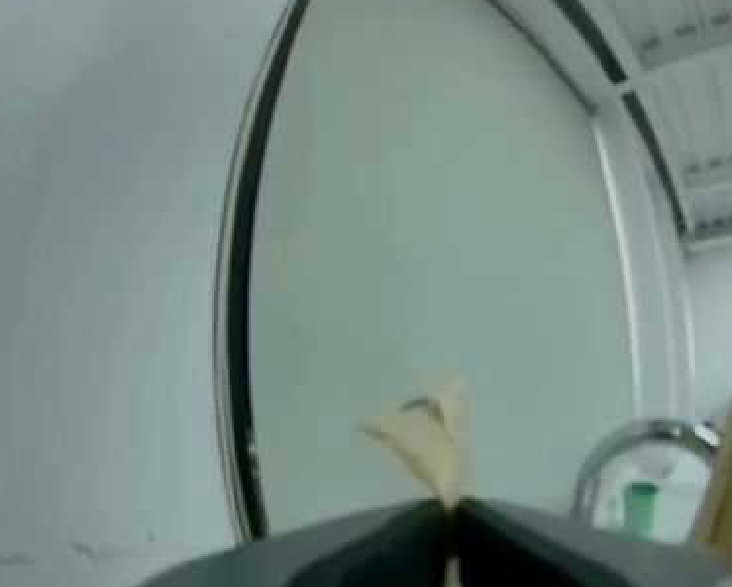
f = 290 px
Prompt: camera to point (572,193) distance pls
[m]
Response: 0.846 m

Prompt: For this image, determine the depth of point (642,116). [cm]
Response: 154.3 cm

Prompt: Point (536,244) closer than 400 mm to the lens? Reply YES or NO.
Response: NO

